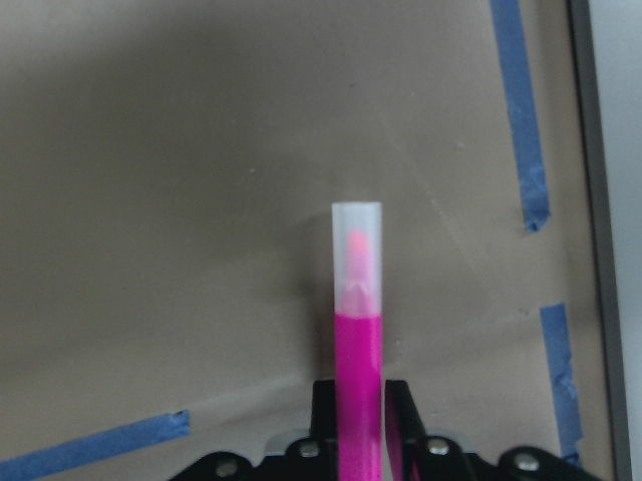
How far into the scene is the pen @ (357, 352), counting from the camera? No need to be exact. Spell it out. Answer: fifteen centimetres
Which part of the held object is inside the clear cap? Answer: Its tip
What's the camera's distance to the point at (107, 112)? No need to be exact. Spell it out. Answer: fourteen centimetres
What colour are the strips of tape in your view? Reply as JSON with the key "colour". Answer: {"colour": "blue"}
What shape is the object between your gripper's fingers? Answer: Long and thin, like a stick
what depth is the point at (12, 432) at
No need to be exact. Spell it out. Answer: sixteen centimetres
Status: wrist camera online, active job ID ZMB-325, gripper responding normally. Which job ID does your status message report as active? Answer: The active job ID is ZMB-325.
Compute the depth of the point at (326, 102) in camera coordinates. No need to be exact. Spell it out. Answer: fifteen centimetres
